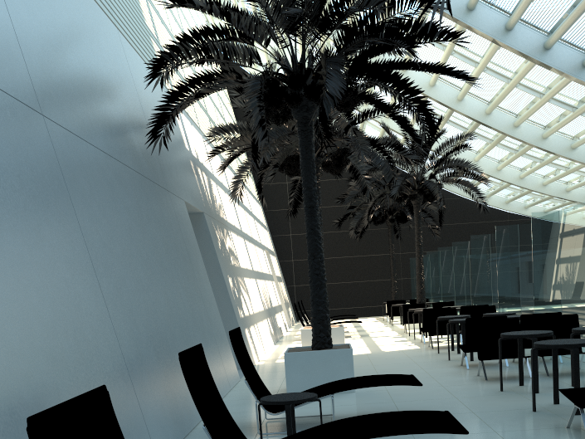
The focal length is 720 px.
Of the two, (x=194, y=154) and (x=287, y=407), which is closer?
(x=287, y=407)

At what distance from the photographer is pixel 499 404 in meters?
8.36

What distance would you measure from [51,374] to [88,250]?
198 cm

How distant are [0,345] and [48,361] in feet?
2.08

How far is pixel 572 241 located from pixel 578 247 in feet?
1.15

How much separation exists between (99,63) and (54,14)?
4.71ft

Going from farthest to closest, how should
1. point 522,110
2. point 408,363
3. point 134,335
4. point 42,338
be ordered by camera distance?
point 522,110, point 408,363, point 134,335, point 42,338

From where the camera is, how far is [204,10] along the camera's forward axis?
10087 mm

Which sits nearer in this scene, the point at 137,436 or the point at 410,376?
the point at 137,436

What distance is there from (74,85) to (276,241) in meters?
27.6

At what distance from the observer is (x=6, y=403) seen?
4.20 meters

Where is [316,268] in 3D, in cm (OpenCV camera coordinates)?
(36, 73, 1096)

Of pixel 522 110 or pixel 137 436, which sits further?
pixel 522 110

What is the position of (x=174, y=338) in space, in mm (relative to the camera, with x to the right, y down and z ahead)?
(-1450, 1440, 8885)

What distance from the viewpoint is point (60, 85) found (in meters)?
7.81

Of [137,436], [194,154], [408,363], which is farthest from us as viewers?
[194,154]

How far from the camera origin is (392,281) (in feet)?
106

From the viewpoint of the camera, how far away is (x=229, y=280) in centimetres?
1558

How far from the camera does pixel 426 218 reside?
1260 inches

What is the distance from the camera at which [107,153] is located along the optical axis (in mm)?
8748

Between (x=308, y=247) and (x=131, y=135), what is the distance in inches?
114

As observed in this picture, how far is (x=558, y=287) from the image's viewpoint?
1300cm

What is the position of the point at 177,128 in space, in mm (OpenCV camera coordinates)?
(-2255, -1741, 15299)
